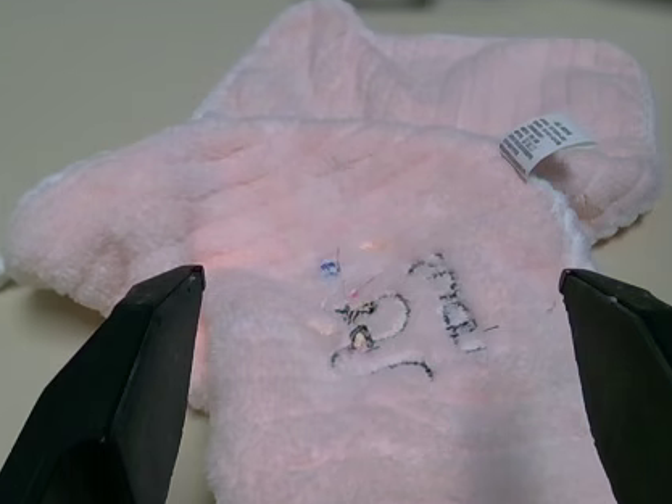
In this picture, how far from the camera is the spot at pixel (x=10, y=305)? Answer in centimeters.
24.4 centimeters
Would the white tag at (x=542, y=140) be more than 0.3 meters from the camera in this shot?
no
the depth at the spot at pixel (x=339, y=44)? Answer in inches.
14.5 inches
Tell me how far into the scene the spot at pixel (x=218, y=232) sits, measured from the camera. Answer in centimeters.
22.5 centimeters
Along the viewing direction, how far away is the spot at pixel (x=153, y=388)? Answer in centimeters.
9.2 centimeters
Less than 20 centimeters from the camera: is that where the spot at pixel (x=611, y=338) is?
yes
